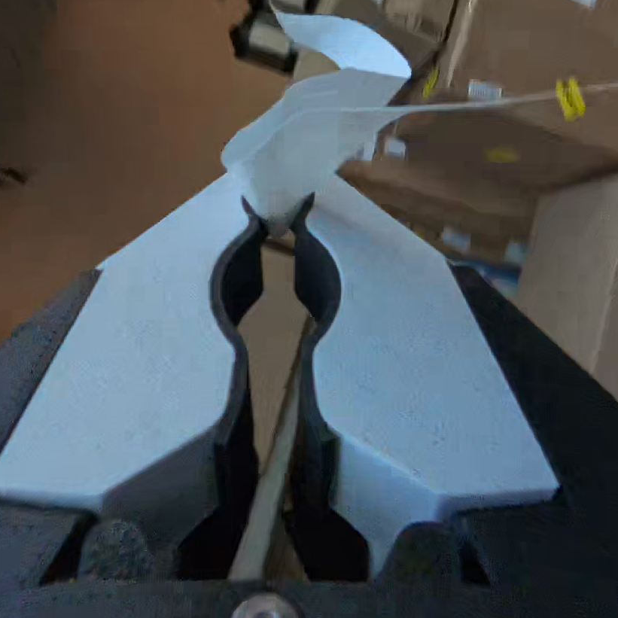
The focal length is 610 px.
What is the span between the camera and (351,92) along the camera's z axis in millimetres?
107

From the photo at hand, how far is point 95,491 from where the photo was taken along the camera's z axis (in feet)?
0.22

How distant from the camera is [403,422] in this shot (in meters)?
0.07

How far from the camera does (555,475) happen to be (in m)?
0.07

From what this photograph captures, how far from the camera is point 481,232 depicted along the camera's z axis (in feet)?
6.48

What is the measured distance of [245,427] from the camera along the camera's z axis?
8.1cm

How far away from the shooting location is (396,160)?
1.84m

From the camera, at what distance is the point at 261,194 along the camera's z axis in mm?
110
